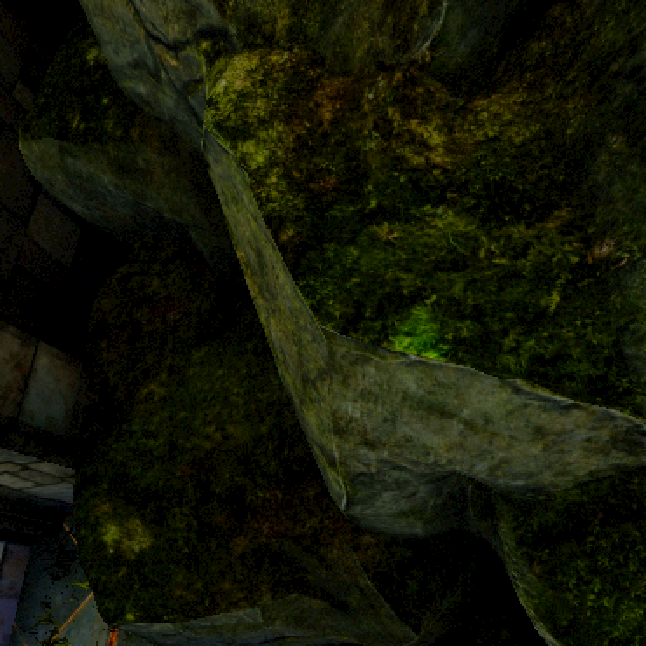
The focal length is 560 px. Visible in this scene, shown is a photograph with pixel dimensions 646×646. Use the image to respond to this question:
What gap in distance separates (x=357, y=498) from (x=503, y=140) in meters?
1.45

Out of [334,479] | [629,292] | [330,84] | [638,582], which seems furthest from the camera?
[334,479]

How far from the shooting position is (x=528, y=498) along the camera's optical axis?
1.91 metres

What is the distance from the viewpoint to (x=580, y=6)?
67.1 inches

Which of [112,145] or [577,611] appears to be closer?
[577,611]

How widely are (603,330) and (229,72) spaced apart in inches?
59.2

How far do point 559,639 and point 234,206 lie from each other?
1.84 meters

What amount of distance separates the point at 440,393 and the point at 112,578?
233 cm

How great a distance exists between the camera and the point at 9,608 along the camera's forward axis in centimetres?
446

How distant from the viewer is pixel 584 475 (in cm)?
176

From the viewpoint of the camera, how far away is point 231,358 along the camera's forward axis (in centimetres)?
336

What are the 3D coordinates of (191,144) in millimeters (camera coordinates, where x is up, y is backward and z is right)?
(1043, -3162, -755)

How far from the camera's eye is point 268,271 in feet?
6.82

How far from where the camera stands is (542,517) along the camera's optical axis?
6.16ft

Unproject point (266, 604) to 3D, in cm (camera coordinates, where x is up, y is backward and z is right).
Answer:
(-146, -306, -29)

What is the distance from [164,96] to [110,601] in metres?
2.67

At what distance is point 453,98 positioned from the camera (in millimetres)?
1840

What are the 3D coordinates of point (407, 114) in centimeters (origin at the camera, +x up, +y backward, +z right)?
(71, -183, 29)

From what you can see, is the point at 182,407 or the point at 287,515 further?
the point at 182,407

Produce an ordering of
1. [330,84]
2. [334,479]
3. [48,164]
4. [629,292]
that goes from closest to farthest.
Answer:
[629,292]
[330,84]
[334,479]
[48,164]

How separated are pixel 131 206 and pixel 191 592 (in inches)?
94.0

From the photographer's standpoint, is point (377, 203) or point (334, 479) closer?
point (377, 203)

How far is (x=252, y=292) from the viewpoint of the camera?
7.82ft
